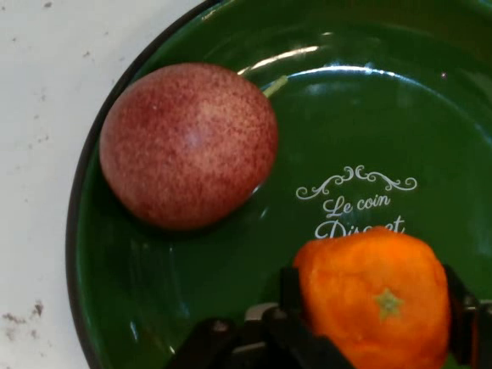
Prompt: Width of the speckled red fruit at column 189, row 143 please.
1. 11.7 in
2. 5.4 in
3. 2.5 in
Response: 3

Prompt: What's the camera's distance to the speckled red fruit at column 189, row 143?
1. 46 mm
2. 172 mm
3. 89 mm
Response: 2

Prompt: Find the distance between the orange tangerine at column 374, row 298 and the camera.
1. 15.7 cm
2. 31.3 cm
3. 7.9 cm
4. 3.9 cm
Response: 1

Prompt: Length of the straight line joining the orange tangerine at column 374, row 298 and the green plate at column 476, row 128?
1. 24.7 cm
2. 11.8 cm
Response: 2

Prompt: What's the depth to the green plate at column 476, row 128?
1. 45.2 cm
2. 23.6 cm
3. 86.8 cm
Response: 2

